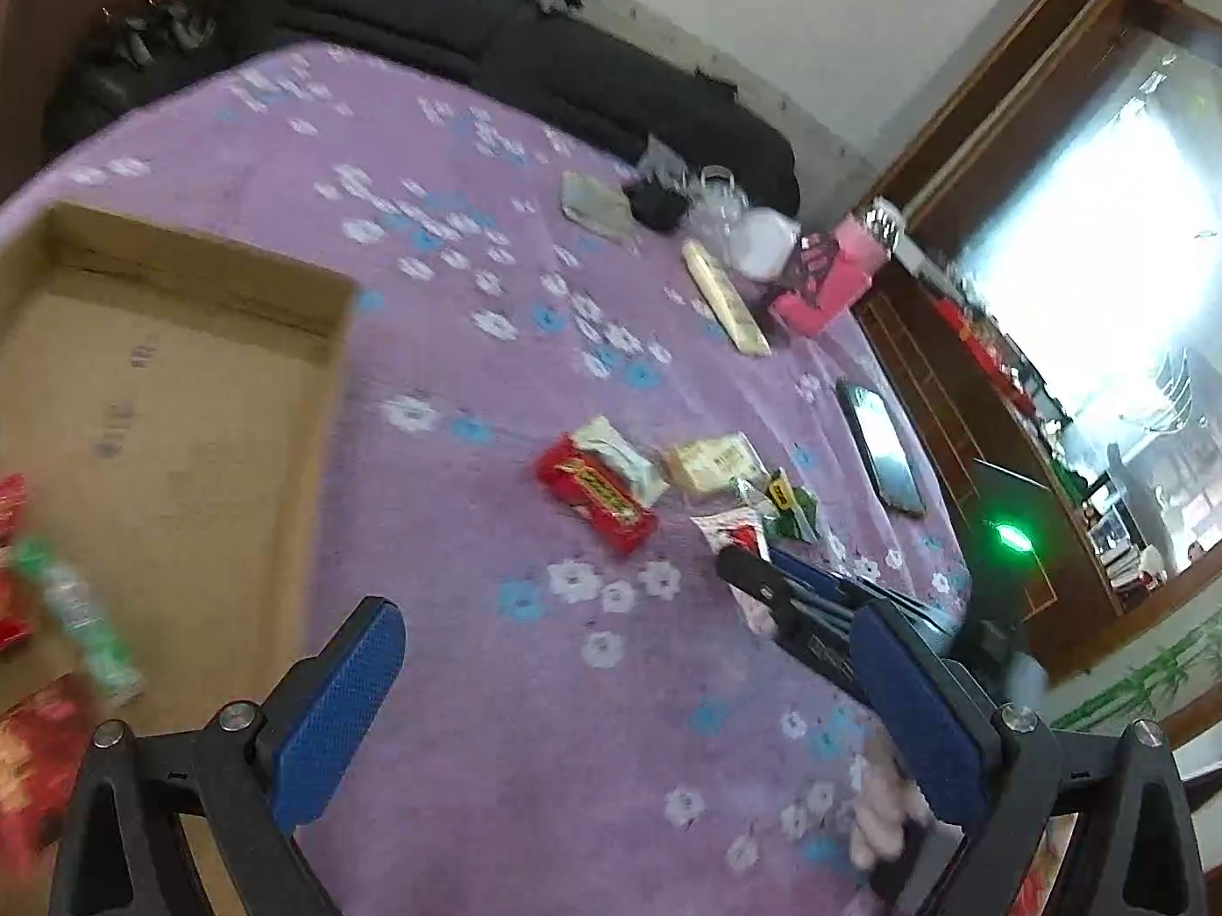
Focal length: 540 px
What distance is the phone from the camera at (centimetres)? -> Roughly 52.9 centimeters from the viewpoint.
Would you say the red candy packet at (575, 474) is wider than 4 centimeters? Yes or no? -> no
Check which of the cardboard box and the red candy packet at (575, 474) is farther from the camera. -> The farther one is the red candy packet.
I'm curious how long the red candy packet at (575, 474) is. I need it in centimetres. -> Around 6.5 centimeters long.
